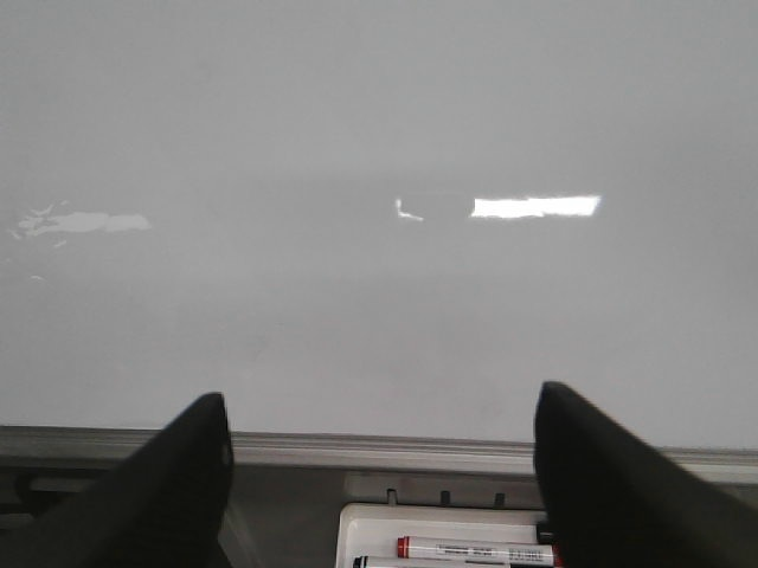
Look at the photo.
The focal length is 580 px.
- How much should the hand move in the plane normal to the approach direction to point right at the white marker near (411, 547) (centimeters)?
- 2.3 cm to the right; 27.0 cm down
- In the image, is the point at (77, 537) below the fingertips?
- yes
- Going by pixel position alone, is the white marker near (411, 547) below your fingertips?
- yes
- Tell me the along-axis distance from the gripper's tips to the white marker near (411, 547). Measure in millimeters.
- around 232 mm
